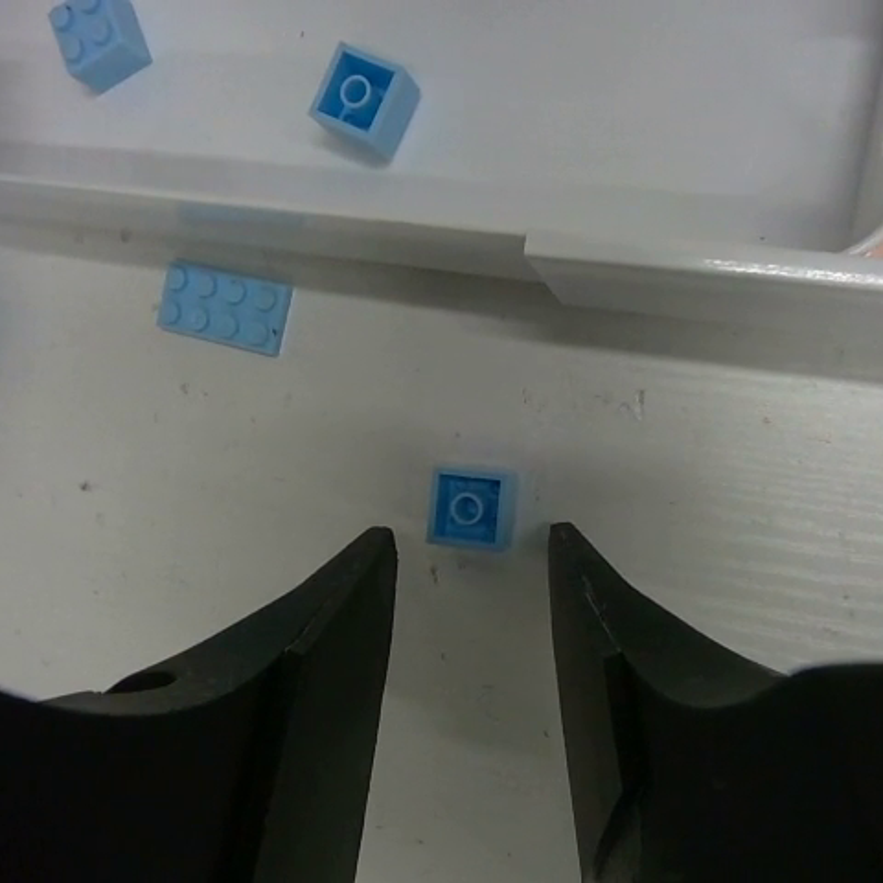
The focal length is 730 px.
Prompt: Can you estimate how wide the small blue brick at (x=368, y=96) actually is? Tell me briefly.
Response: Close to 1.9 cm.

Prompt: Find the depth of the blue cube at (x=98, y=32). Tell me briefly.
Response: Around 15.8 cm.

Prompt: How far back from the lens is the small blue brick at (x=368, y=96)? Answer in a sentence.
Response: I'd say 14.3 cm.

